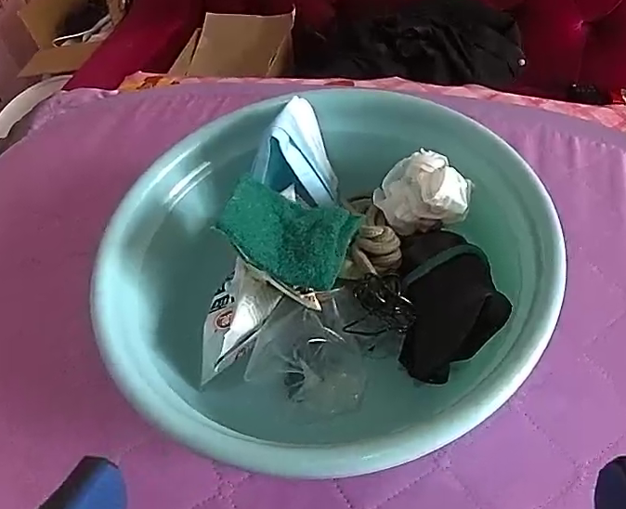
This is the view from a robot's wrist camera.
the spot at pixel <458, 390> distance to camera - 32.7 cm
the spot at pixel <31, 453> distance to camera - 35.5 cm
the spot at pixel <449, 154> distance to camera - 37.2 cm
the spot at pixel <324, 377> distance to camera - 32.1 cm
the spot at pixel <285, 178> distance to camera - 38.0 cm
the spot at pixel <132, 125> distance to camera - 55.0 cm
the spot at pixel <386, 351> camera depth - 37.1 cm
